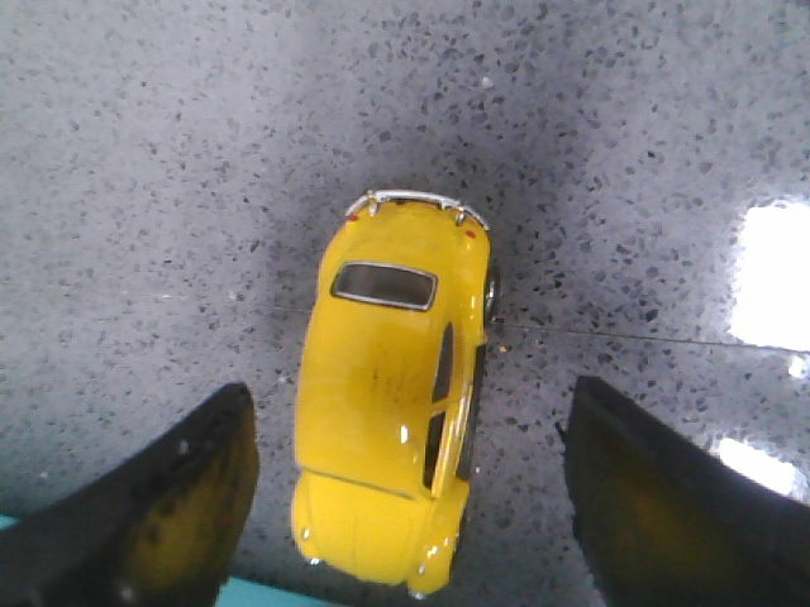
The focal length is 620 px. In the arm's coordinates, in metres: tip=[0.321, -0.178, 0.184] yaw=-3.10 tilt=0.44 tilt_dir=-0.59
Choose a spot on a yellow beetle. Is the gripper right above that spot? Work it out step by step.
Yellow beetle: at (392, 366)
Spot straight below the gripper: (447, 408)
Gap right in the picture: about -0.012 m
Gap up in the picture: about 0.010 m
Picture right, in the arm's axes = (cos(yaw), sin(yaw)) = (cos(-3.10), sin(-3.10)) = (-0.999, -0.042)
Picture up, in the arm's axes = (-sin(yaw), cos(yaw)) = (0.042, -0.999)
Move = gap right * picture right + gap up * picture up = -0.012 * (-0.999, -0.042) + 0.010 * (0.042, -0.999) = (0.012, -0.009) m
Goal = tip + move = (0.321, -0.178) + (0.012, -0.009) = (0.333, -0.187) m
Length of the move = sqrt(0.012^2 + (-0.009)^2) = 0.015 m
Lined up (within 0.02 m)? 0.015 < 0.02, so yes
